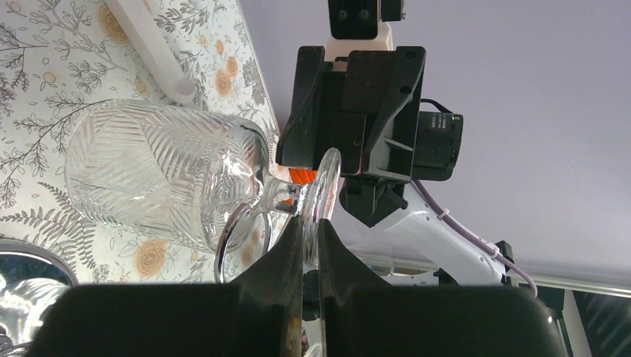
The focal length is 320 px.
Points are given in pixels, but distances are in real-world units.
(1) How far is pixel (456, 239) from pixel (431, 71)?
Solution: 33.9 cm
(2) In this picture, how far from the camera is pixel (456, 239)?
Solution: 40.2 cm
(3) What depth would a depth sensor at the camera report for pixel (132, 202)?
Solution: 13.1 cm
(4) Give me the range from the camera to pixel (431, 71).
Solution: 59.3 cm
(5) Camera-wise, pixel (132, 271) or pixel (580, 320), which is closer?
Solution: Pixel (132, 271)
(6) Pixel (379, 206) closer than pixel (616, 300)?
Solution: Yes
